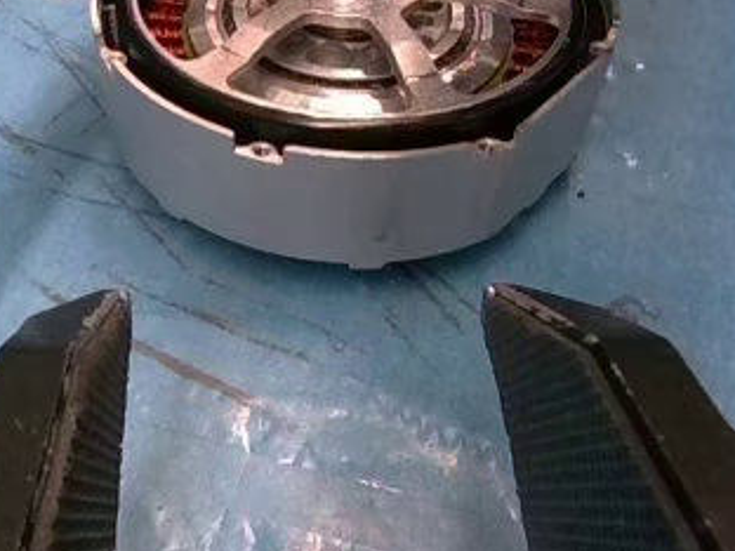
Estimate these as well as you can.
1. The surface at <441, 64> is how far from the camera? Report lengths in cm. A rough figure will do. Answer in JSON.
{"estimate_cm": 16}
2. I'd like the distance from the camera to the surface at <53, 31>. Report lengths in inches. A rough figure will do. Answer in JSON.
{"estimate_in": 8}
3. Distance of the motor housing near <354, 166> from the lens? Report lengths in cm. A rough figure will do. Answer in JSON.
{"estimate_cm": 14}
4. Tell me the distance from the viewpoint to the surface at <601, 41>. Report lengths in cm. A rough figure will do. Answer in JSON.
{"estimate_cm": 17}
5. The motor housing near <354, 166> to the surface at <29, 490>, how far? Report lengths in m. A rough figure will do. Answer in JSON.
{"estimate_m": 0.08}
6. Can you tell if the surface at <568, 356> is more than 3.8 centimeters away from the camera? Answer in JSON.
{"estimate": true}
